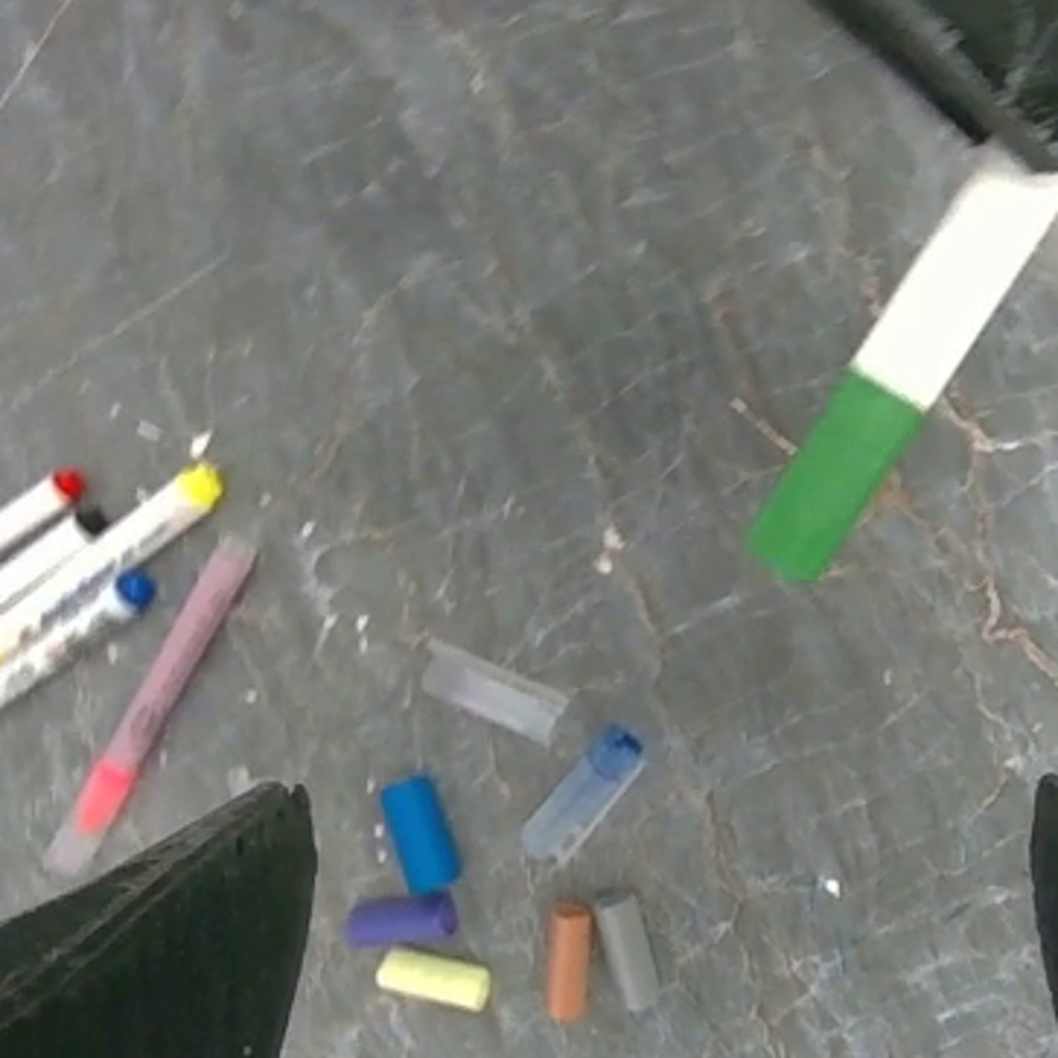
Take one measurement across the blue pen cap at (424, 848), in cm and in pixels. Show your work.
True size ≈ 3.2 cm
Edges: (400, 781), (440, 890)
Size in pixels = √((440 - 400)² + (890 - 781)²) = 116 px
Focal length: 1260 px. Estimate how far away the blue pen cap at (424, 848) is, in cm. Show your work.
Distance from the camera = focal length × true size / size in pixels = 1260 × 3.2 / 116 = 34.8 cm
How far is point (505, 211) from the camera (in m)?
0.341
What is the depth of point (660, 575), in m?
0.341
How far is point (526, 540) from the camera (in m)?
0.349
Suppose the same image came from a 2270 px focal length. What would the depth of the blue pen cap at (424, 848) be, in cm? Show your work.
Distance from the camera = focal length × true size / size in pixels = 2270 × 3.2 / 116 = 62.6 cm
